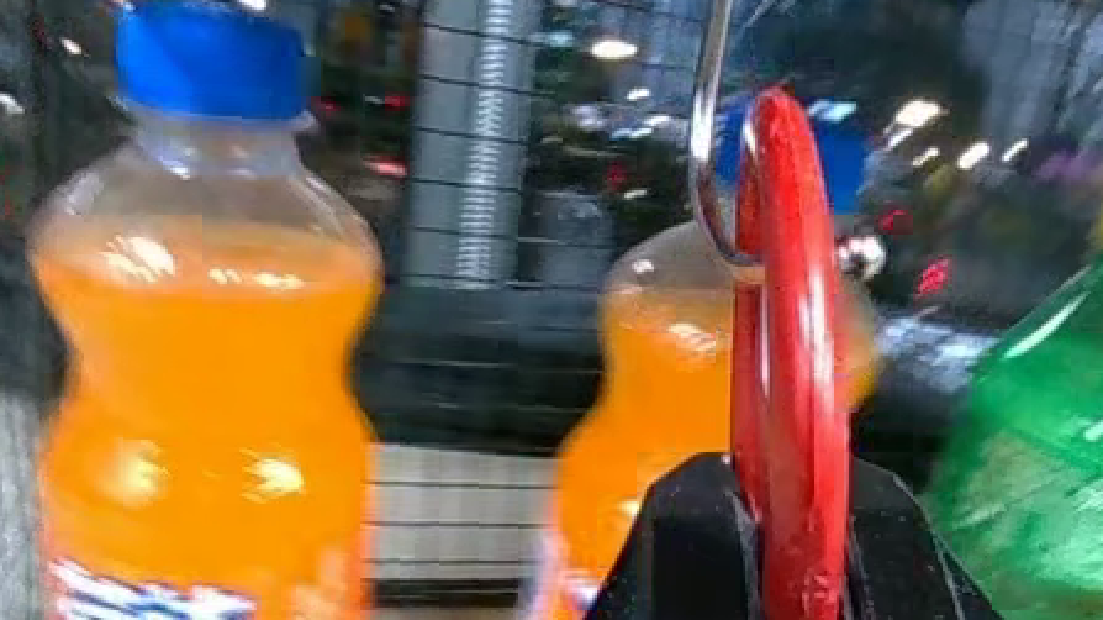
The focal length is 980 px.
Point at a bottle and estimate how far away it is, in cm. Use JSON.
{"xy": [208, 275], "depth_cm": 17.2}
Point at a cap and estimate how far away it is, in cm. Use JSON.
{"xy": [213, 60], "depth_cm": 16.9}
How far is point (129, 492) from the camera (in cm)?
18.4
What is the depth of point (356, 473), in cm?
20.3
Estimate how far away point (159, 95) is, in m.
0.168
